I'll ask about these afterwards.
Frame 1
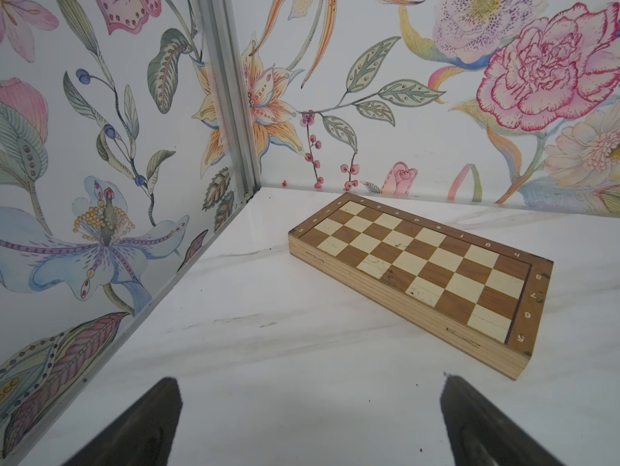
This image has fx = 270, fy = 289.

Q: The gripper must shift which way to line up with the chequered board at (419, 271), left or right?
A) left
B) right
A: B
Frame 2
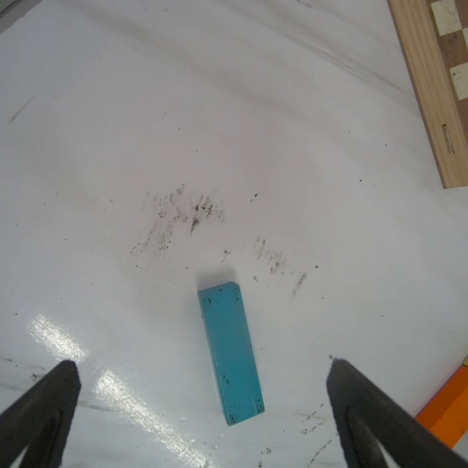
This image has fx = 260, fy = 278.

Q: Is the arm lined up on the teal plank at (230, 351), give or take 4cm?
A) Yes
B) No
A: B
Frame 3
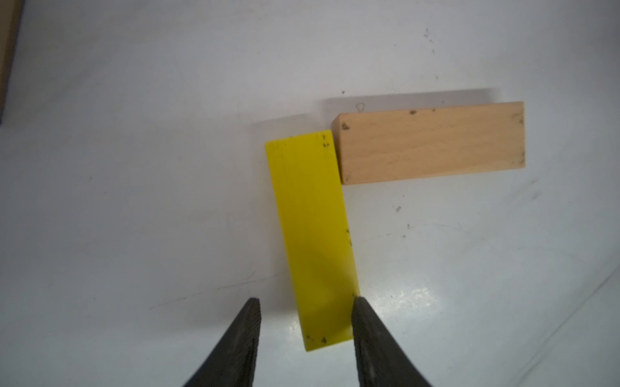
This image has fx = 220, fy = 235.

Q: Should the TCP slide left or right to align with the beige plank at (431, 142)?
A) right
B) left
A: A
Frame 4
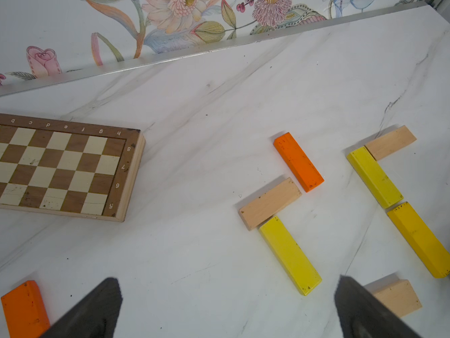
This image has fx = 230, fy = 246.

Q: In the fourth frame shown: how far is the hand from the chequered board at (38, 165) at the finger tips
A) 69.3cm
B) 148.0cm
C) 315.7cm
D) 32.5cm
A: D
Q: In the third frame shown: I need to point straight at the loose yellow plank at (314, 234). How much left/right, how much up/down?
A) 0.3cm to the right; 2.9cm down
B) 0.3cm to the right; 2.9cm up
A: B
